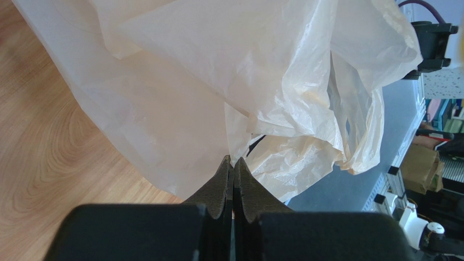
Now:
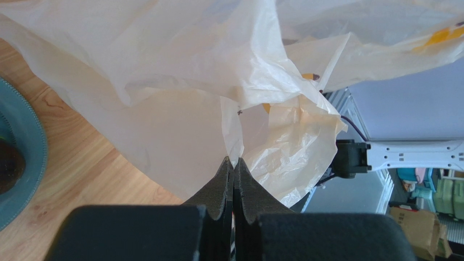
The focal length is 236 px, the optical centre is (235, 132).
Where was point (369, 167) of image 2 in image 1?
[447, 61]
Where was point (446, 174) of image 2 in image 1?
[456, 114]
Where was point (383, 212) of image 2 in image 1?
[410, 140]
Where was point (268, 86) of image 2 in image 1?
moved
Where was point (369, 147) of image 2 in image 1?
[455, 32]
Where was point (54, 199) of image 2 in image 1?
out of view
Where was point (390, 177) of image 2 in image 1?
[424, 103]
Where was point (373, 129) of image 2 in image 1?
hidden
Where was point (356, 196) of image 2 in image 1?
[390, 118]
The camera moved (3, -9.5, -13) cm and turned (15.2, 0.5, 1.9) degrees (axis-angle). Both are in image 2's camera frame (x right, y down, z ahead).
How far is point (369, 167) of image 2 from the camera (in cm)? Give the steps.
In image 1: (447, 61)
Lens distortion: small
Without the rotation = (447, 61) rotated by (-15.2, -0.5, -1.9) degrees = (433, 119)
Disparity in x = 433 - 369 = 64 px
Pixels from centre = 433 - 235 = 198 px
Depth = (focal length * move right - pixels from centre * move ahead) / disparity = (236 * 3 - 198 * (-13)) / 64 = (708 - (-2574)) / 64 = 3282 / 64 = 51.3 cm
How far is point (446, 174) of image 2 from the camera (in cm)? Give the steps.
In image 1: (456, 114)
Lens distortion: small
Without the rotation = (456, 114) rotated by (-15.2, -0.5, -1.9) degrees = (455, 170)
Disparity in x = 455 - 446 = 9 px, too small to triangulate
Estimated depth: about 369.1 cm
